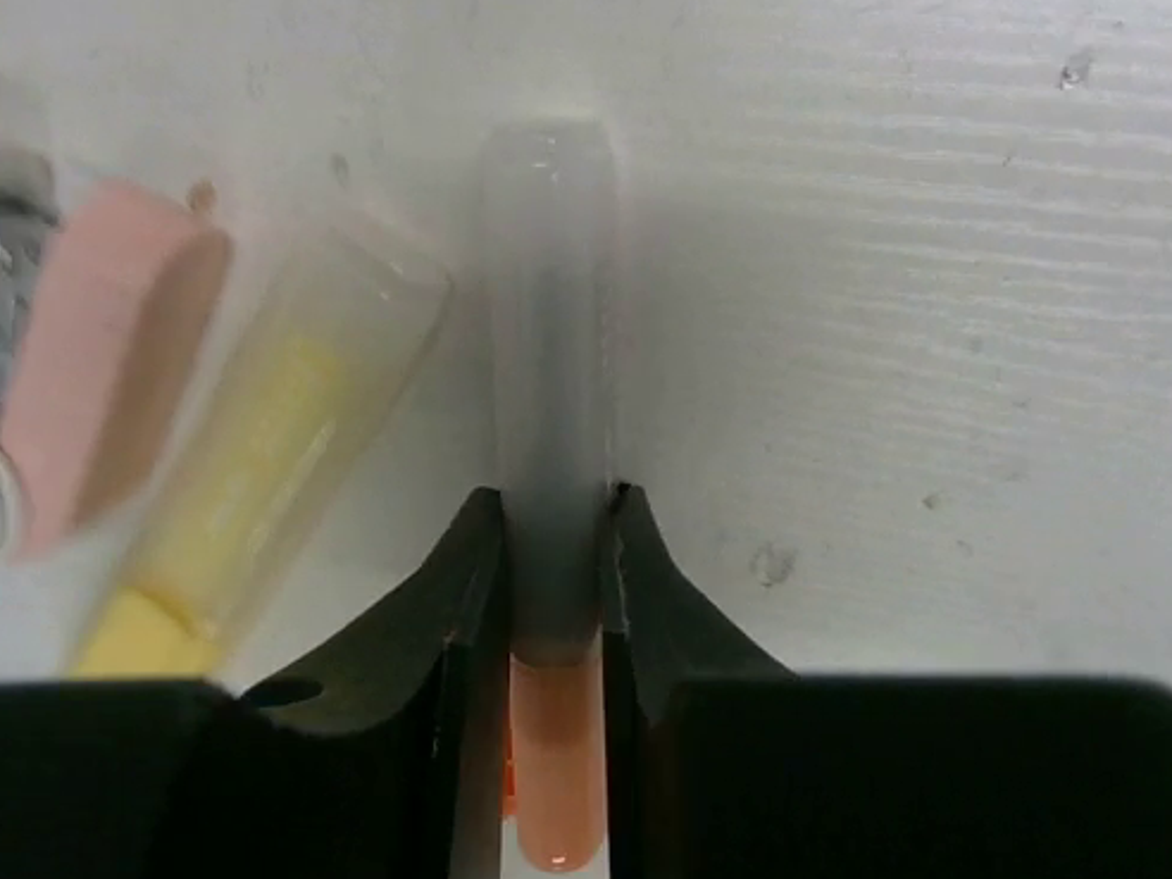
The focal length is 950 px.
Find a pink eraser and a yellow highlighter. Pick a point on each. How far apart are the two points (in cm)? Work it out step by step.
Pink eraser: pixel (134, 267), depth ≈ 13.1 cm
Yellow highlighter: pixel (341, 329), depth ≈ 14.5 cm
Difference in the image plane ≈ 2.7 cm
Depth difference = 14.5 - 13.1 = 1.4 cm
Straight-line distance = √(difference in the image plane² + depth difference²) = √(2.7² + 1.4²) = 3.0 cm
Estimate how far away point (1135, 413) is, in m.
0.133
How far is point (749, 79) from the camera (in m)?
0.129
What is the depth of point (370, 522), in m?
0.160
